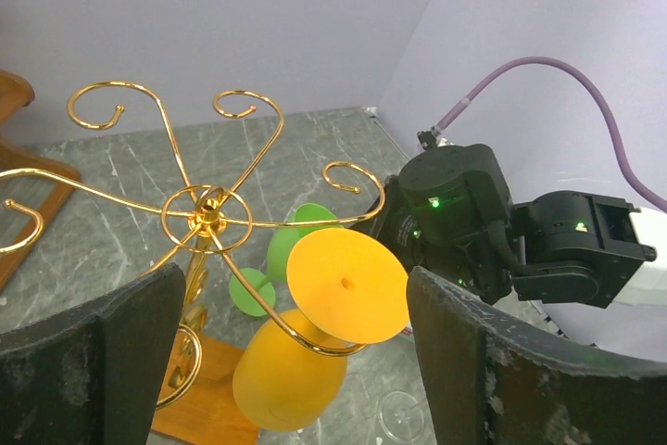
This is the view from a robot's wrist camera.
> How far laterally do the gripper fingers have to travel to be aligned with the gold rack near <207, 220>? (Unit: metres)
left 0.060 meters
> What distance along the pointing axis separates the jaws from the gold rack near <207, 220>? (Unit: metres)
0.079 meters
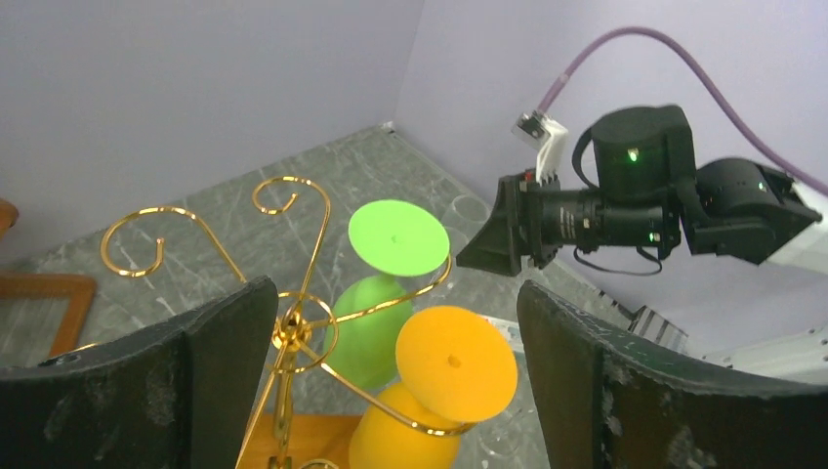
> How far laterally do the gripper fingers have to travel to be aligned with the gold rack near <294, 327>? (Unit: metres)
left 0.067 meters
> What distance along the pointing axis separates the jaws from the gold rack near <294, 327>? (Unit: metres)
0.039 meters
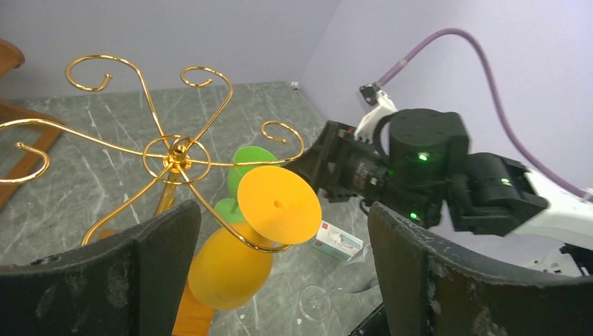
> How far laterally do the gripper fingers have to travel to be aligned with the gold rack near <177, 162>? (Unit: metres)
left 0.097 meters
> What distance along the pointing axis separates the jaws from the gold rack near <177, 162>? (Unit: metres)
0.088 meters
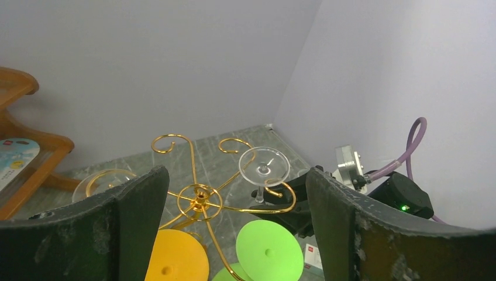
> How far laterally do the gripper fingers have to travel to be aligned with the gold rack near <200, 203>? (Unit: metres)
left 0.052 meters
> What distance along the pointing axis separates the jaws from the gold rack near <200, 203>? (Unit: metres)
0.058 meters
